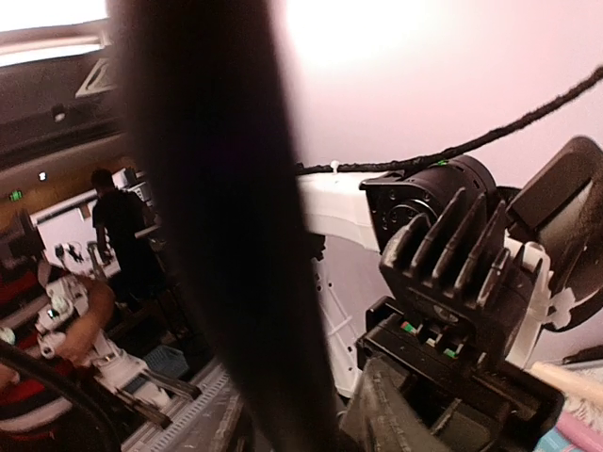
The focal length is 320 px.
The surface at [460, 86] is at a depth of 404 mm.
By my estimate, the surface at [72, 306] is 754 mm from the camera.
The difference in camera distance, the surface at [31, 148] minus the surface at [491, 353], is 2761 mm.
